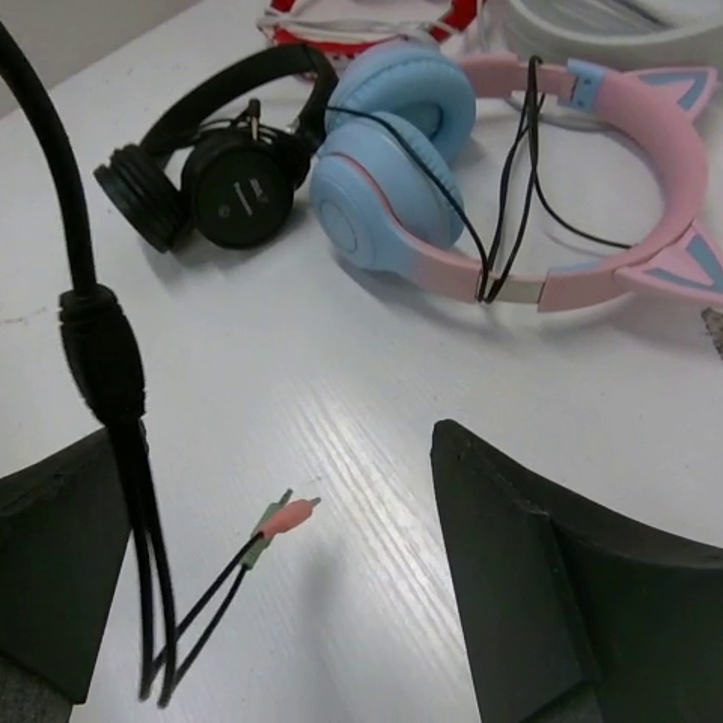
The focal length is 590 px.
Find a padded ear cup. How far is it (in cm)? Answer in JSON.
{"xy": [404, 79], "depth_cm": 31.9}
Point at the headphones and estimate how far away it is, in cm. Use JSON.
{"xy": [246, 166], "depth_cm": 34.6}
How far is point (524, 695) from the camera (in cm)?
8.6
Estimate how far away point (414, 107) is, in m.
0.330
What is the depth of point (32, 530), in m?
0.090
